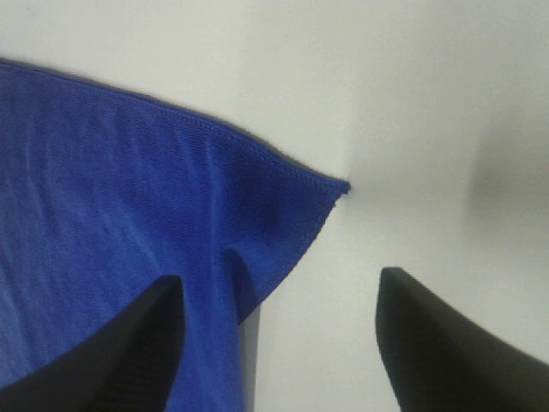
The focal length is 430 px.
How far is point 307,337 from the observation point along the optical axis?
0.654ft

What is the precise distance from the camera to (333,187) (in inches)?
6.87

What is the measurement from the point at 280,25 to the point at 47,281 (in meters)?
0.238

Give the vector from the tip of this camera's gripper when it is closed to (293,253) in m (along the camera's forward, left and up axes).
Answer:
(0.071, -0.008, 0.003)

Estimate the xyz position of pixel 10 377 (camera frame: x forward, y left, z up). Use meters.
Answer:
(0.358, 0.218, -0.154)

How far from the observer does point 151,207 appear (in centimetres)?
22.6

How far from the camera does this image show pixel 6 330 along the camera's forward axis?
34.3cm

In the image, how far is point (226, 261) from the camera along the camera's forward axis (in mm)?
209

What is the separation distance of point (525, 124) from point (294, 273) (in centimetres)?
10.8

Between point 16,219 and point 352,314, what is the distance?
241 millimetres

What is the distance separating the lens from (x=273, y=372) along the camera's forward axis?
0.215 m

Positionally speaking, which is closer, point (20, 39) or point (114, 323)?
point (114, 323)

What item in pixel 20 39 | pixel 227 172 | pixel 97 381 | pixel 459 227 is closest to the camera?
pixel 97 381

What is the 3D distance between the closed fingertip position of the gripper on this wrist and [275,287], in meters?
0.081

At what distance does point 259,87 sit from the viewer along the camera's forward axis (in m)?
0.184

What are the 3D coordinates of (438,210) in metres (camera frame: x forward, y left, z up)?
(0.157, -0.060, -0.007)

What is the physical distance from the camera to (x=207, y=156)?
20.1 cm

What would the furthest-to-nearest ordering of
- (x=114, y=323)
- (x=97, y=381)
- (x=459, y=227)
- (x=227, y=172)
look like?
(x=227, y=172) → (x=459, y=227) → (x=114, y=323) → (x=97, y=381)

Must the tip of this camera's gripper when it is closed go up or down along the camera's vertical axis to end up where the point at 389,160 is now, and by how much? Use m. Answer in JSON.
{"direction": "up", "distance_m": 0.043}

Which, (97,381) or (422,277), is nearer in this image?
(97,381)

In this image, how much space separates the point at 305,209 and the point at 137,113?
10.1 cm

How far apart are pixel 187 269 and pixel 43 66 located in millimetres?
146

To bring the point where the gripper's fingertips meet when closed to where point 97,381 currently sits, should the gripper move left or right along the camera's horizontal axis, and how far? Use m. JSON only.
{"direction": "left", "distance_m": 0.029}

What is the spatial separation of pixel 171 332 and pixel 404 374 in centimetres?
5.7

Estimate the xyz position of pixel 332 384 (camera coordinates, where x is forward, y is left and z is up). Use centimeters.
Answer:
(19.8, -2.6, -8.9)

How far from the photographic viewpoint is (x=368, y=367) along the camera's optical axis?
186mm

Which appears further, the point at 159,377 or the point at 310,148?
the point at 310,148
